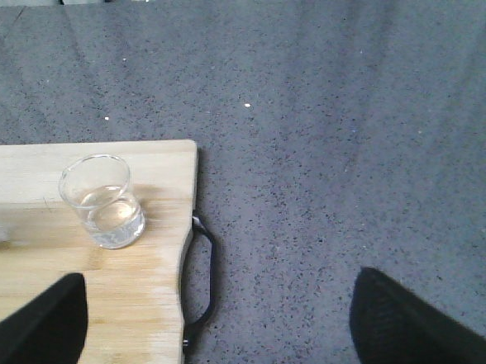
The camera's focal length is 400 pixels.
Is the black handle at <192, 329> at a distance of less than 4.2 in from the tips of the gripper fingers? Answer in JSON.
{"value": false}
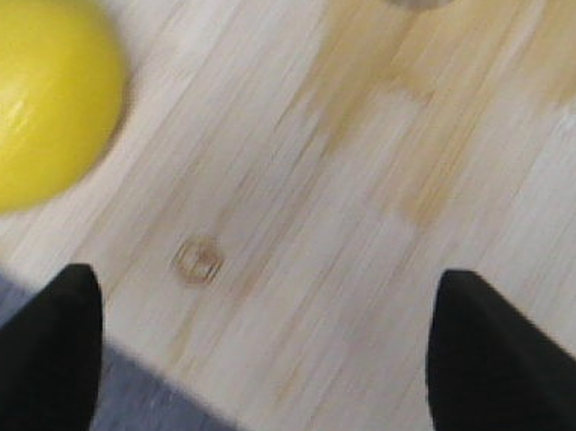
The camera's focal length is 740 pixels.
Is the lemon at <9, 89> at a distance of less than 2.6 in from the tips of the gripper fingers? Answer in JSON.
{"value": false}
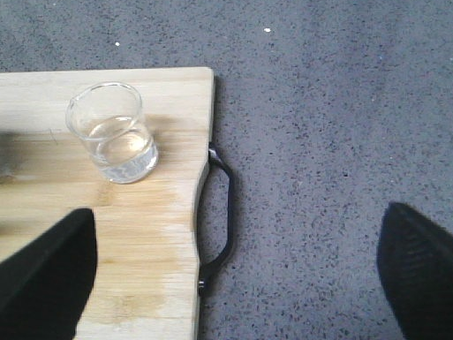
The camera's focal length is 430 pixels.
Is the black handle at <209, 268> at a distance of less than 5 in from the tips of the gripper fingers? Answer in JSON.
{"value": false}
